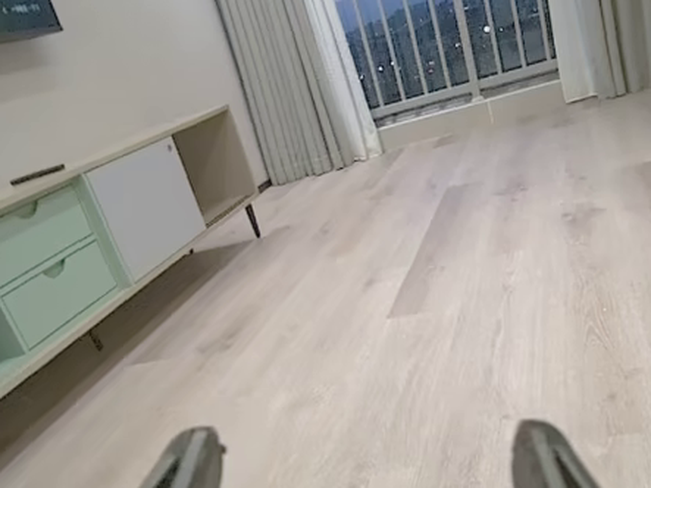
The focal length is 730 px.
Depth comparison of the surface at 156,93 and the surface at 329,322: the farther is the surface at 156,93.
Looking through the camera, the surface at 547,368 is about 1.25 m away.
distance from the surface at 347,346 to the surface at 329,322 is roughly 0.19 m
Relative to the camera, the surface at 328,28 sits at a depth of 3.88 m.
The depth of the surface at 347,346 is 1.62 m.
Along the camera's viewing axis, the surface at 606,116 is 3.14 m out.
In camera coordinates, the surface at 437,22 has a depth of 3.99 m.
